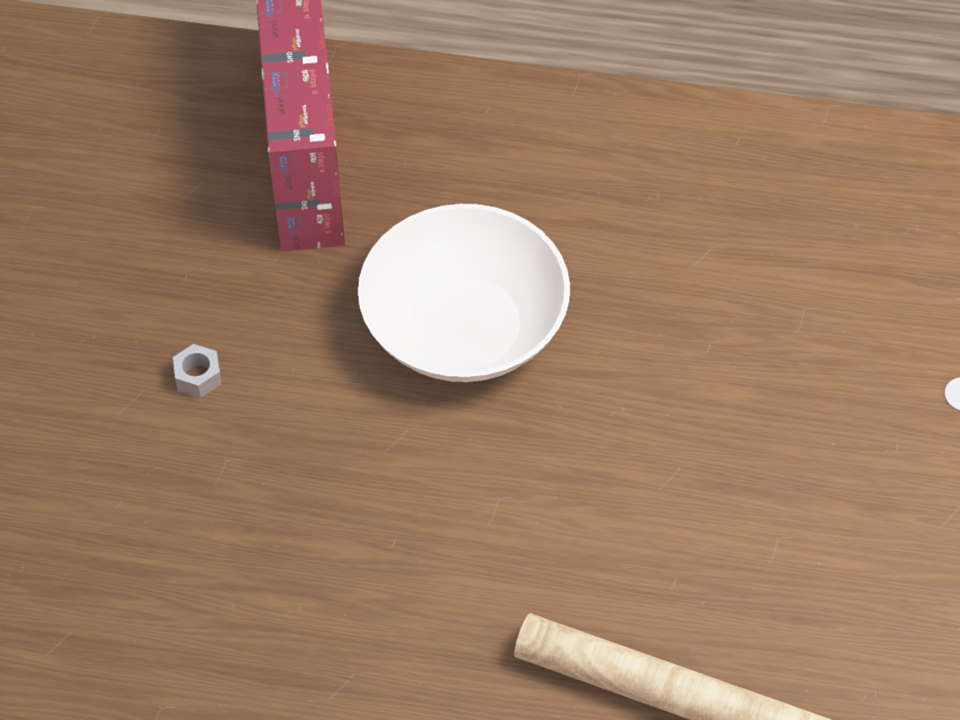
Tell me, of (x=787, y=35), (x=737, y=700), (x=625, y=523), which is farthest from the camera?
(x=787, y=35)

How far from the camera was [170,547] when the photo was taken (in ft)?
4.550

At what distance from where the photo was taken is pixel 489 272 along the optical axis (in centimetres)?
148.1

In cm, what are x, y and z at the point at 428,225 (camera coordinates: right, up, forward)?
(-3.1, 8.0, 147.2)

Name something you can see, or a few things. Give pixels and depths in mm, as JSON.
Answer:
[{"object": "nut", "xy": [192, 360], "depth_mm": 1449}]

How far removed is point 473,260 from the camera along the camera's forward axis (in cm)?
148.2

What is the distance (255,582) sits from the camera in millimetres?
1374

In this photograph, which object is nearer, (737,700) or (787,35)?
(737,700)

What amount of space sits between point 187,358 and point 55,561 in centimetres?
14.6

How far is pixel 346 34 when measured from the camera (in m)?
2.459

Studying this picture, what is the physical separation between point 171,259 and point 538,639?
1.152 ft

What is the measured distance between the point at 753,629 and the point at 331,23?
1.251 metres

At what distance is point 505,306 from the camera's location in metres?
1.471

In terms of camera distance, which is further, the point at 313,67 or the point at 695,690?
the point at 313,67

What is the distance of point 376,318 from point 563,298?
0.110 meters

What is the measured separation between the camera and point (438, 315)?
1.468 meters

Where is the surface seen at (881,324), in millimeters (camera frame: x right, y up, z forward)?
(239, 21, 1466)

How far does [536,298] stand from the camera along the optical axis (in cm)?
146.3
